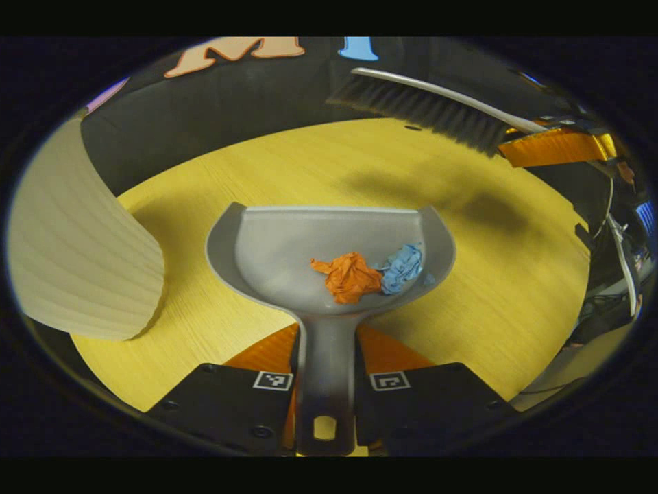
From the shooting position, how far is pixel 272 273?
0.530 ft

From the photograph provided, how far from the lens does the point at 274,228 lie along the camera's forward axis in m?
0.185

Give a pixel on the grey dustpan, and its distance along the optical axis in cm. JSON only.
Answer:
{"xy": [275, 253], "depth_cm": 17.2}

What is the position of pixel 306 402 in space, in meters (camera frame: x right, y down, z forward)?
(-0.011, 0.085, 0.080)

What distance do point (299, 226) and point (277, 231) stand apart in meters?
0.020

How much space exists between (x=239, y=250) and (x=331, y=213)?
87 millimetres

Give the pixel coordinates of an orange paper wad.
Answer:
(348,275)

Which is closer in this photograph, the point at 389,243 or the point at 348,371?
the point at 348,371

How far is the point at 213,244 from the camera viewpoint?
0.480ft

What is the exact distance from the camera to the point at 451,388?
0.183 ft

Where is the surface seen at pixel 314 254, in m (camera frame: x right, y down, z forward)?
(-0.012, 0.006, 0.172)

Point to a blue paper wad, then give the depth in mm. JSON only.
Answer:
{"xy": [403, 266], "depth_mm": 156}

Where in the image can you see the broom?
(426,108)

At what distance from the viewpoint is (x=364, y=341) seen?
0.106 m

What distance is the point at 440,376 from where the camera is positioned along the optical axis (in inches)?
2.54

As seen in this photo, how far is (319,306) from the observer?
14.8 cm

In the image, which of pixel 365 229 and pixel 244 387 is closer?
pixel 244 387

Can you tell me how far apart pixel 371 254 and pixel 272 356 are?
0.113 m

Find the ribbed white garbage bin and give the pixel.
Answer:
(77, 253)

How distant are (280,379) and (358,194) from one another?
0.859 feet

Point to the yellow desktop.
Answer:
(509,288)

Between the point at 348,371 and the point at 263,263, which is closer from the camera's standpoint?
the point at 348,371

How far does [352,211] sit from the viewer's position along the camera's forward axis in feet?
0.625
